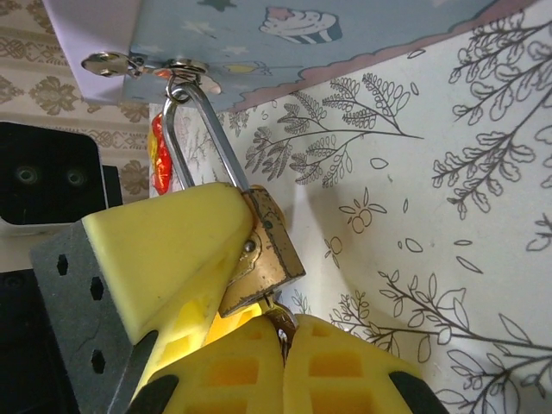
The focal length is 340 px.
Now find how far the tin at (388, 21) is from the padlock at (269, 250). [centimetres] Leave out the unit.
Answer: 5.7
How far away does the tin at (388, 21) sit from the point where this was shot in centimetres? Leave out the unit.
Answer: 6.8
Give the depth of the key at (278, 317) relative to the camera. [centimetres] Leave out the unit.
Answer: 8.7
